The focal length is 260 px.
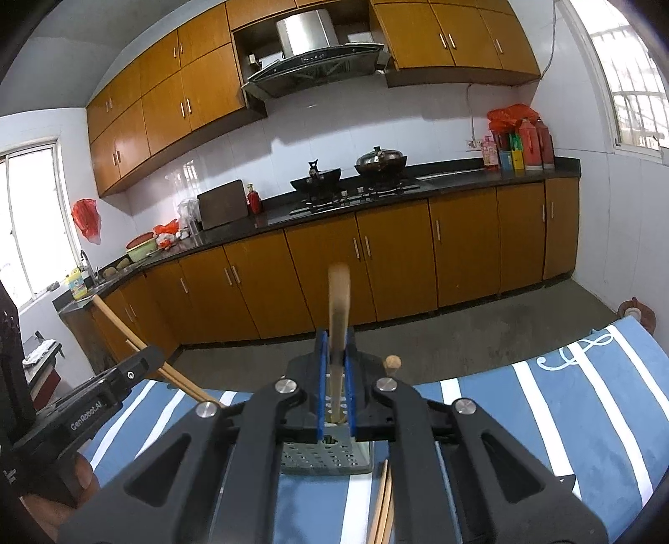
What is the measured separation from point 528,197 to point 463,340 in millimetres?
896

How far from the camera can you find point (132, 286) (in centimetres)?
135.4

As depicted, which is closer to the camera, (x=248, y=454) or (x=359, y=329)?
(x=248, y=454)

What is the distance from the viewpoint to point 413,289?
1394 millimetres

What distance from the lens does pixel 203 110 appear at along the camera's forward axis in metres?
1.22

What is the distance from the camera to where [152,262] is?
57.85 inches

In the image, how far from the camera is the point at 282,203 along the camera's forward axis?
1.78 metres

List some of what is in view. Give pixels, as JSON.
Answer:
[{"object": "flatter wooden handle", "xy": [339, 301]}]

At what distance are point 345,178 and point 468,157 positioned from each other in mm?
932

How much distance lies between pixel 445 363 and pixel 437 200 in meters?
0.81

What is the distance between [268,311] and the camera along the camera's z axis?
59.68 inches

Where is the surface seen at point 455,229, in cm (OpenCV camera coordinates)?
(64.2, -22.6, 123.2)

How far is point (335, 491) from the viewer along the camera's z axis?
23.1cm

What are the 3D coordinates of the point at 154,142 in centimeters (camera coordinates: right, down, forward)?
(-125.1, -91.3, 130.2)

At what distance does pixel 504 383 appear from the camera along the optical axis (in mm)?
307

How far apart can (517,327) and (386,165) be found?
45.96 inches

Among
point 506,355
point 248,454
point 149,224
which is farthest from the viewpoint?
point 149,224

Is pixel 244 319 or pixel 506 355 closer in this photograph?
pixel 506 355
